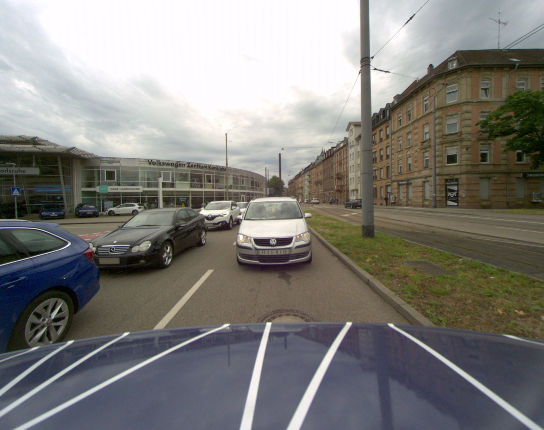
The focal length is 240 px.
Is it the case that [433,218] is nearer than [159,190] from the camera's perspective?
Yes

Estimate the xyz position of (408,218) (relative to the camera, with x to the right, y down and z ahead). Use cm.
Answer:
(1039, 21, 1826)

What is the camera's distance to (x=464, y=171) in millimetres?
25910

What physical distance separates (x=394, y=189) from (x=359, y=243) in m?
34.2

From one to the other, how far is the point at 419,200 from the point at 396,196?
5735 mm

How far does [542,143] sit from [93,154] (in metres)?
43.3

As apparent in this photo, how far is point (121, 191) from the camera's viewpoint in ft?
97.7

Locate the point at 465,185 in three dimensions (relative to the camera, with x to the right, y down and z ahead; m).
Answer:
(21.11, -3.31, 26.05)

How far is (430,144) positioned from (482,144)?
487cm

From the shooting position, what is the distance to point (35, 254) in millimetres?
2652

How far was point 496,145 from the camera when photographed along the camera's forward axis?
2568cm

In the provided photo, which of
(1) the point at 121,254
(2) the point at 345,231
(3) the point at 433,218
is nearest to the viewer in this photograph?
(1) the point at 121,254

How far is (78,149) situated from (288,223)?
1115 inches

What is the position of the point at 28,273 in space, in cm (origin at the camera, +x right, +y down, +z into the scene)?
(-258, 62, 252)

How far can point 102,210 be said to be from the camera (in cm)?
2953

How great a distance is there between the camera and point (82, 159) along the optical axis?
28373 millimetres

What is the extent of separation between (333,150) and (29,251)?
2932 inches

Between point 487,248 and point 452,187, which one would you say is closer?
point 487,248

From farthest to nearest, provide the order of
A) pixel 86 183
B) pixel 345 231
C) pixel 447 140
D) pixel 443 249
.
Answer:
1. pixel 86 183
2. pixel 447 140
3. pixel 345 231
4. pixel 443 249

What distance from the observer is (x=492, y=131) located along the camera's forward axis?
21.5 m

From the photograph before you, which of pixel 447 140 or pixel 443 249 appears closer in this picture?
pixel 443 249

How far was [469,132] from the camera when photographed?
25519mm

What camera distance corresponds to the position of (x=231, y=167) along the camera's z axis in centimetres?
4087
